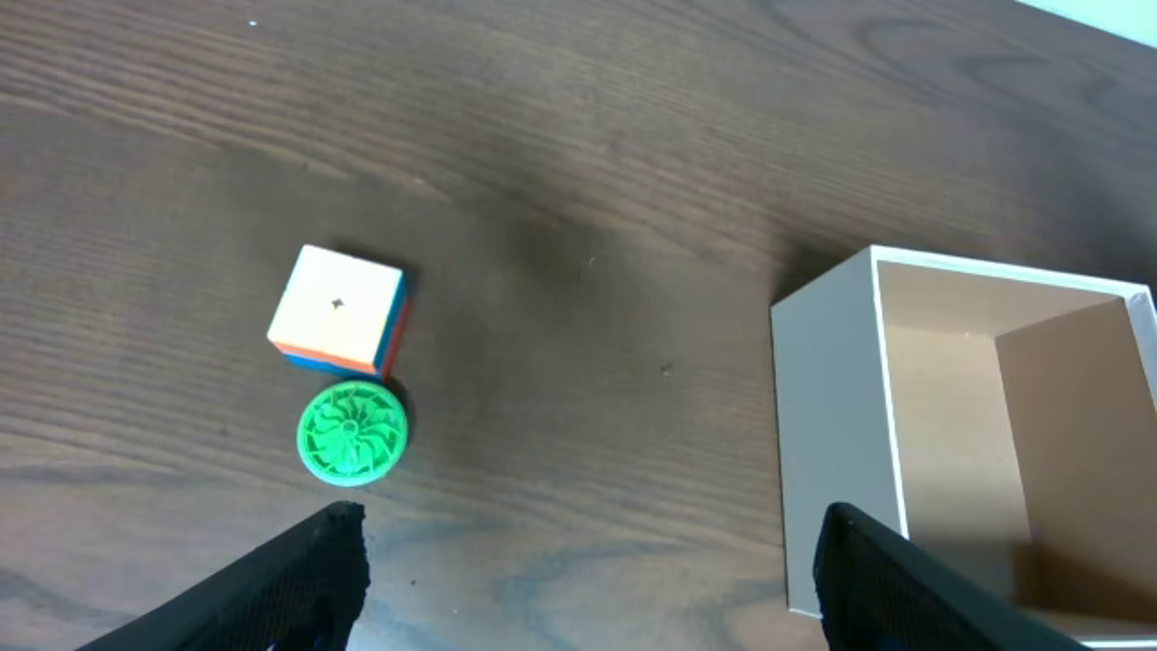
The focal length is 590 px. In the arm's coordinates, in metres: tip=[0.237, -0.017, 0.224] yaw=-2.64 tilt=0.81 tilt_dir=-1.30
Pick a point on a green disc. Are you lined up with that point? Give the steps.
Green disc: pixel (351, 427)
Going straight down, the gripper lands at: (474, 527)
Error right in the image ≈ -0.065 m
Error up in the image ≈ 0.046 m
Image right, in the arm's axes = (cos(yaw), sin(yaw)) = (cos(-2.64), sin(-2.64)) = (-0.877, -0.481)
Image up, in the arm's axes = (-sin(yaw), cos(yaw)) = (0.481, -0.877)
Move = error right · image right + error up · image up = -0.065 · (-0.877, -0.481) + 0.046 · (0.481, -0.877) = (0.079, -0.009) m
Goal = tip + move = (0.237, -0.017) + (0.079, -0.009) = (0.316, -0.026) m
Distance to move = √(0.079² + (-0.009)²) = 0.080 m
Lined up (within 0.02 m)? 0.080 ≥ 0.02, so no
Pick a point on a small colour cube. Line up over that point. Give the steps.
Small colour cube: pixel (335, 326)
Going straight down, the gripper lands at: (474, 527)
Error right in the image ≈ -0.075 m
Error up in the image ≈ 0.089 m
Image right, in the arm's axes = (cos(yaw), sin(yaw)) = (cos(-2.64), sin(-2.64)) = (-0.877, -0.481)
Image up, in the arm's axes = (-sin(yaw), cos(yaw)) = (0.481, -0.877)
Move = error right · image right + error up · image up = -0.075 · (-0.877, -0.481) + 0.089 · (0.481, -0.877) = (0.109, -0.042) m
Goal = tip + move = (0.237, -0.017) + (0.109, -0.042) = (0.346, -0.059) m
Distance to move = √(0.109² + (-0.042)²) = 0.117 m
Lined up before the move (within 0.02 m)? 0.117 ≥ 0.02, so no
